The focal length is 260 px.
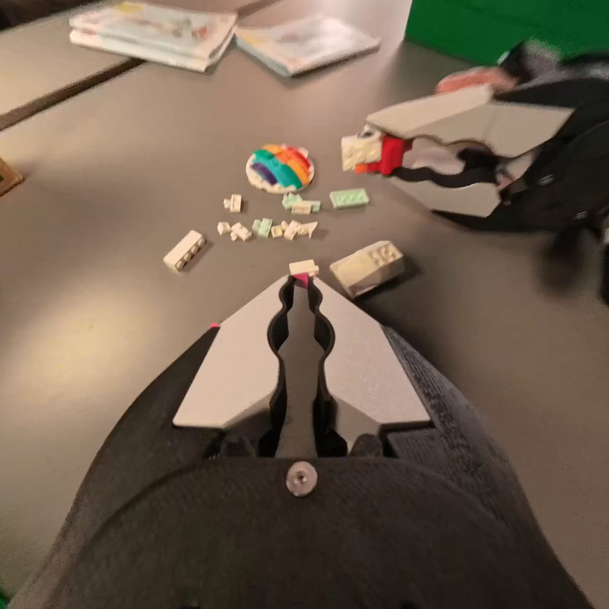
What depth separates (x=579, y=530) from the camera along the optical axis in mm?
137

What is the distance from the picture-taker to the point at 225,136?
261 millimetres

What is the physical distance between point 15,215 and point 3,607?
0.24m

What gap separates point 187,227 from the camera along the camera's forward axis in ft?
0.68

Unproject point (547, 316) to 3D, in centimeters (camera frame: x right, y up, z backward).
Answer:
(18.5, -0.9, -19.4)

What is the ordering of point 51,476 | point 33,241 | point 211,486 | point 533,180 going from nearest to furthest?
1. point 211,486
2. point 51,476
3. point 533,180
4. point 33,241

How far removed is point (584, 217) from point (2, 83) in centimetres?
54.6

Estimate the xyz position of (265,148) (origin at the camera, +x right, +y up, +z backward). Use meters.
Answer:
(-0.037, 0.148, -0.242)

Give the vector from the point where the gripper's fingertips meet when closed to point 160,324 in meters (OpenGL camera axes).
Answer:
(-0.097, -0.028, -0.019)

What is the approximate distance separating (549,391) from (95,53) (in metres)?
0.57

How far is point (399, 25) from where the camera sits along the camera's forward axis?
417mm

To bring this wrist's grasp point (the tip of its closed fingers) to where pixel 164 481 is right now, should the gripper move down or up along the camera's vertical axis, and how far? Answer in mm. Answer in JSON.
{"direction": "down", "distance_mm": 50}

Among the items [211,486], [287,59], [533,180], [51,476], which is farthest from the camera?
[287,59]

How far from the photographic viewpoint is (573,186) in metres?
0.16

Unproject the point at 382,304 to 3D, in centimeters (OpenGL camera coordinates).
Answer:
(5.8, 0.0, -19.0)

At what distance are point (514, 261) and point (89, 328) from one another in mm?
325

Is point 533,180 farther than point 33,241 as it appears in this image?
No

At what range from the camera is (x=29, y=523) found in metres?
0.12

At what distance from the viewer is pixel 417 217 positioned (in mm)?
231

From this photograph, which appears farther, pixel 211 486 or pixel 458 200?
pixel 458 200

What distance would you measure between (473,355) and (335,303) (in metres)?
0.13

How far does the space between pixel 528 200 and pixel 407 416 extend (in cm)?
18.8

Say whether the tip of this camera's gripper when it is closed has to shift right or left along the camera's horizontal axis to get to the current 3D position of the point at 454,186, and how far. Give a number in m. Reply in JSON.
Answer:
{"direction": "right", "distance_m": 0.103}

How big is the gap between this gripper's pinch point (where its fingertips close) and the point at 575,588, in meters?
0.13

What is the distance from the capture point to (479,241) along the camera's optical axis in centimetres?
22.4

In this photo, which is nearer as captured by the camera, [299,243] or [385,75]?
[299,243]

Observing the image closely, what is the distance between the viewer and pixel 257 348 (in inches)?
3.39
